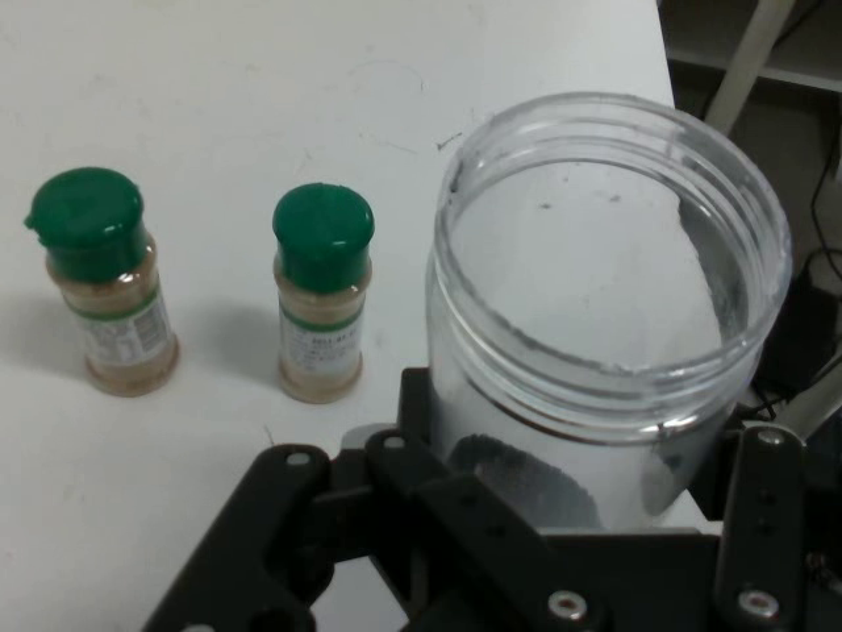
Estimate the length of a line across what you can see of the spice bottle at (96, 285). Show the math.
Real size ≈ 3.4 cm
Edges: (64, 299), (155, 261)
Size in the image = √((155 − 64)² + (299 − 261)²) = 99 px
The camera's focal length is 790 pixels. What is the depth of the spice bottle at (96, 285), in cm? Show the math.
Depth = focal length × real size ÷ size in the image = 790 × 3.4 ÷ 99 = 27.1 cm
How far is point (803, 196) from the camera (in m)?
1.266
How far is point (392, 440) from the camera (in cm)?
14.5
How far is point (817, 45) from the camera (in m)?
1.074
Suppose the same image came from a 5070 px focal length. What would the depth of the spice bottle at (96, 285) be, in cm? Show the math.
Depth = focal length × real size ÷ size in the image = 5070 × 3.4 ÷ 99 = 174.1 cm
